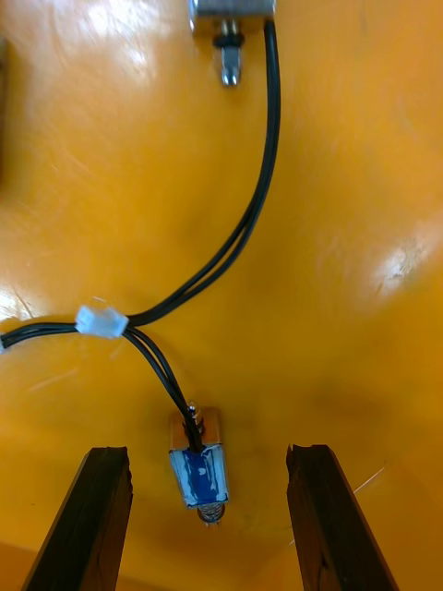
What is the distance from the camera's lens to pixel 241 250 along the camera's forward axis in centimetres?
8.4

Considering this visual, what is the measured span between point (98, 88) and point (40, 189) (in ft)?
0.085

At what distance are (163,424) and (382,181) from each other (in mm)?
94

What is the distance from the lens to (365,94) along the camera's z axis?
0.257ft

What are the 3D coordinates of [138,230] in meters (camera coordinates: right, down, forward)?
(-0.018, -0.014, 0.088)

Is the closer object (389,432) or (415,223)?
(415,223)

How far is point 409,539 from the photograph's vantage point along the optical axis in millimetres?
116

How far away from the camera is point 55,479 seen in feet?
0.409

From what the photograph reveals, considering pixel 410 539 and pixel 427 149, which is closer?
pixel 427 149

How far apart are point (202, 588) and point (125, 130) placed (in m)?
0.190

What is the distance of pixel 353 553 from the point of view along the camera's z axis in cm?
6.8

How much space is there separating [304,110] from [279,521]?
0.481 feet

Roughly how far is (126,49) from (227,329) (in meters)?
0.070

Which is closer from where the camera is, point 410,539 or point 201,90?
point 201,90

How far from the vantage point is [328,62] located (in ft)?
0.247

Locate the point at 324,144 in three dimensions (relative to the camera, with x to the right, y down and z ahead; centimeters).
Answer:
(2.5, -3.2, 8.2)

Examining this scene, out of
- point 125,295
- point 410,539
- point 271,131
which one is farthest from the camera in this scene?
point 410,539

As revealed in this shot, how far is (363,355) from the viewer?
10.9cm

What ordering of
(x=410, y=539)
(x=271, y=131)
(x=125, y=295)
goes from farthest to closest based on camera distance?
(x=410, y=539) > (x=125, y=295) > (x=271, y=131)

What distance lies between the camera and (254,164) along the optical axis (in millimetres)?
83

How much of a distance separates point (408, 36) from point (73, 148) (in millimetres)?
74

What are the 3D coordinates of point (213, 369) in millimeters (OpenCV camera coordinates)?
(0, 25, 108)

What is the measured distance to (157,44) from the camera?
2.83 inches
